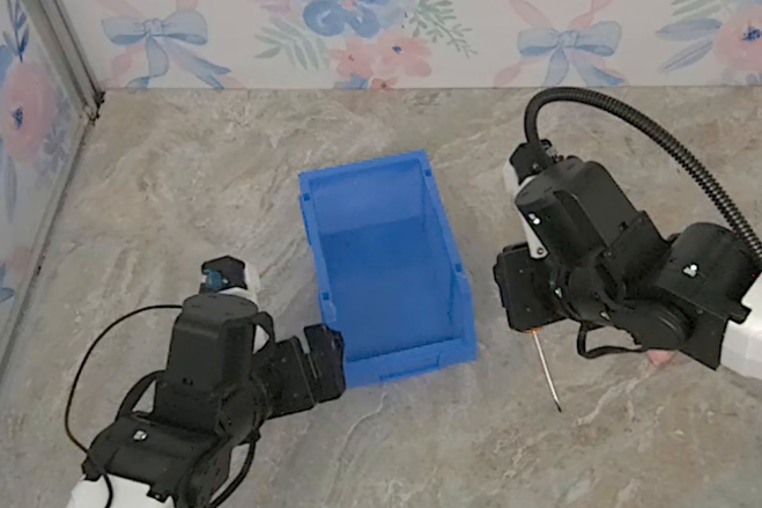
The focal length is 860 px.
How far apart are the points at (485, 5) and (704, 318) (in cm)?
70.4
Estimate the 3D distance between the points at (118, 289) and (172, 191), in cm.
15.4
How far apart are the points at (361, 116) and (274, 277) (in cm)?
28.1
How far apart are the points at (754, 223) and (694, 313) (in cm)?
60.6
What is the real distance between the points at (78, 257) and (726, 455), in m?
0.789
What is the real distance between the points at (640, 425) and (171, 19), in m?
0.789
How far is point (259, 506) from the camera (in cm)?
87.2
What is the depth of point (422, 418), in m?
0.932
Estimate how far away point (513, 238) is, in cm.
108.0
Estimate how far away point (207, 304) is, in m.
0.657
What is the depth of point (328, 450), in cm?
90.8
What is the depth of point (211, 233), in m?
1.080
